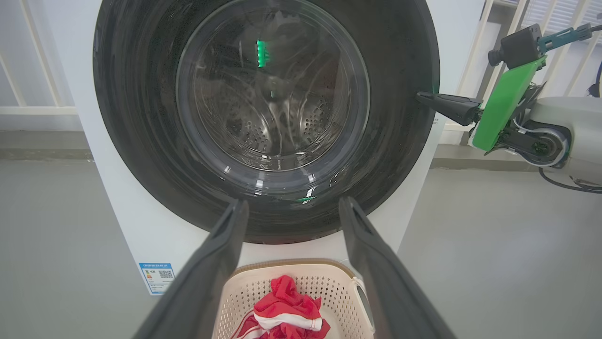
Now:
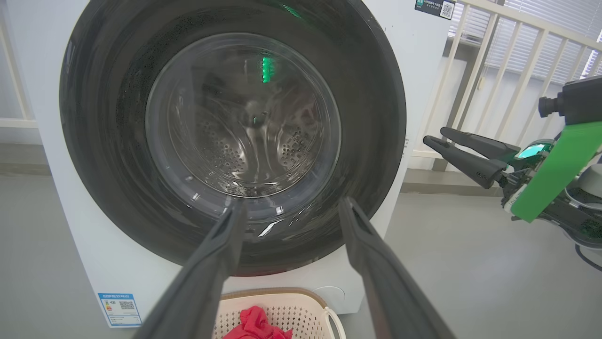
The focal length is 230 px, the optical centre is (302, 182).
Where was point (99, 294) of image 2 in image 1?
[140, 264]
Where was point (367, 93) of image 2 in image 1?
[397, 55]
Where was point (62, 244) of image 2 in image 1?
[104, 222]
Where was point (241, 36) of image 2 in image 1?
[264, 2]
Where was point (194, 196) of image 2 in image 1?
[226, 168]
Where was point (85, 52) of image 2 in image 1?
[115, 28]
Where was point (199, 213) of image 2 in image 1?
[231, 184]
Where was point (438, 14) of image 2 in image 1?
out of view
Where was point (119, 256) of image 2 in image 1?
[158, 229]
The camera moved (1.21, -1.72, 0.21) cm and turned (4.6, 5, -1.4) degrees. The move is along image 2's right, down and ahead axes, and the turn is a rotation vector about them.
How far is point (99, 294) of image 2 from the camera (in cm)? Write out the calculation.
In image 1: (140, 264)
Lens distortion: too large to triangulate
Depth ≈ 44.7 cm
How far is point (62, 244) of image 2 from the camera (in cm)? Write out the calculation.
In image 1: (104, 222)
Lens distortion: too large to triangulate
Depth ≈ 71.2 cm
